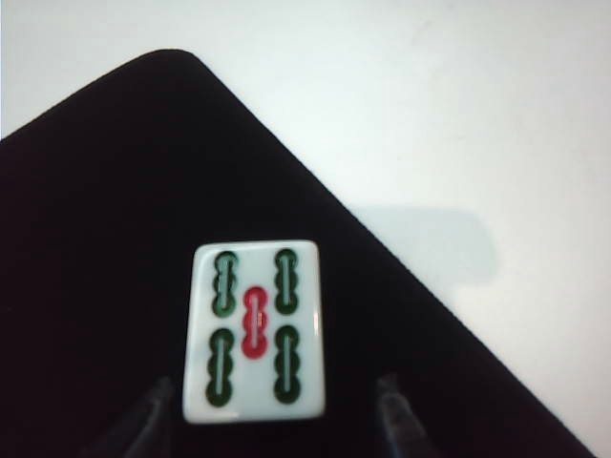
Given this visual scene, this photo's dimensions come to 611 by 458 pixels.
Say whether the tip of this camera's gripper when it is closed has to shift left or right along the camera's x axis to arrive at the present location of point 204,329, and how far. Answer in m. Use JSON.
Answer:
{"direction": "left", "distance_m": 0.018}

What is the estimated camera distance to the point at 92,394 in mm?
121

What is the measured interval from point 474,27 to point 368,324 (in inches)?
5.25

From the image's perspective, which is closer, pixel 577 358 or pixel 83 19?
pixel 577 358

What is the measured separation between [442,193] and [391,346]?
5.6cm

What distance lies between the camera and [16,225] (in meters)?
0.143

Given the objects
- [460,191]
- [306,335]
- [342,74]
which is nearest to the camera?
[306,335]

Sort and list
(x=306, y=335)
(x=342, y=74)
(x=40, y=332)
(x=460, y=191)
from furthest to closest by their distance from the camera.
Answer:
(x=342, y=74)
(x=460, y=191)
(x=40, y=332)
(x=306, y=335)

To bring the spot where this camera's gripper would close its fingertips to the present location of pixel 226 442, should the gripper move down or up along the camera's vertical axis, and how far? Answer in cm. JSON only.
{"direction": "down", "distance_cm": 1.8}

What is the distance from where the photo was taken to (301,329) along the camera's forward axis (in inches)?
4.26

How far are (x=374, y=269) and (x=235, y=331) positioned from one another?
49 millimetres

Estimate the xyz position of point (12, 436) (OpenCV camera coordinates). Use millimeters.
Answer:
(-81, 56, 117)

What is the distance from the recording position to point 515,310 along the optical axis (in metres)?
0.131

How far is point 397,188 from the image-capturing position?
0.150 m

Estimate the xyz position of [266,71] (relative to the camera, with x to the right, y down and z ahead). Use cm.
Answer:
(-1.9, -6.3, 17.3)

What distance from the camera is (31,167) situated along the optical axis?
0.502ft

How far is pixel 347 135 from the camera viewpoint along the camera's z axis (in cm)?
15.9

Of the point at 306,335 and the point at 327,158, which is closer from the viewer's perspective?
the point at 306,335

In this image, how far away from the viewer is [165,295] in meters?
0.133

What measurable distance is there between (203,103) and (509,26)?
0.129 m

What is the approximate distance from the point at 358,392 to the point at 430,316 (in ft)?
0.101

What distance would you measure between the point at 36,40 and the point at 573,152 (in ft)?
0.712

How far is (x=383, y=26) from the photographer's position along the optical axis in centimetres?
18.1

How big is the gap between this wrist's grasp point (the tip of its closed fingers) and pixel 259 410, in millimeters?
7

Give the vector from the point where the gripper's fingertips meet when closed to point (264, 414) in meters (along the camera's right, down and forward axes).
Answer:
(-0.002, 0.005, 0.005)

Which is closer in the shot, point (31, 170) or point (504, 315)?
point (504, 315)

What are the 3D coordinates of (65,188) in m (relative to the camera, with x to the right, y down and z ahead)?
(-0.085, -0.014, 0.149)
